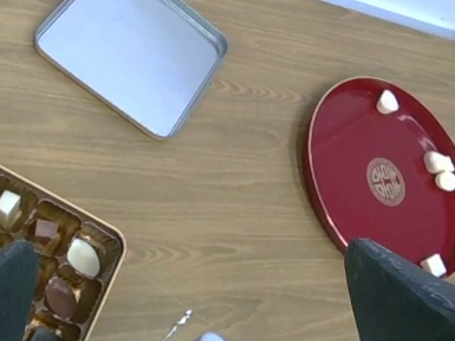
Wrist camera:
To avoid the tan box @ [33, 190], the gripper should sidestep right.
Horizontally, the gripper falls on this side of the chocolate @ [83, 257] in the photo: right
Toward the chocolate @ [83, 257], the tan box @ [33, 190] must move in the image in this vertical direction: down.
